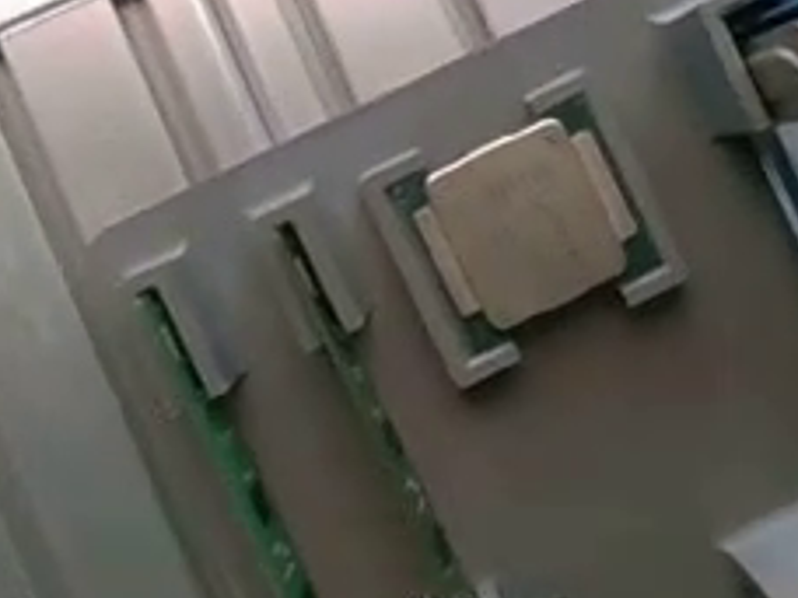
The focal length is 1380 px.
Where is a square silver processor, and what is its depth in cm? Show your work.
Location: (526, 222)
Edge pixels: (434, 267), (615, 183)
Size in the image = sqrt((615 - 434)**2 + (267 - 183)**2) = 200 px
Physical size ~ 5.0 cm
Distance = focal length * physical size / size in the image = 1380 * 5.0 / 200 = 34.5 cm
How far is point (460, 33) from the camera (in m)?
0.366
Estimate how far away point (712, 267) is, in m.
0.357
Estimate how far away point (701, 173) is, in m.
0.357
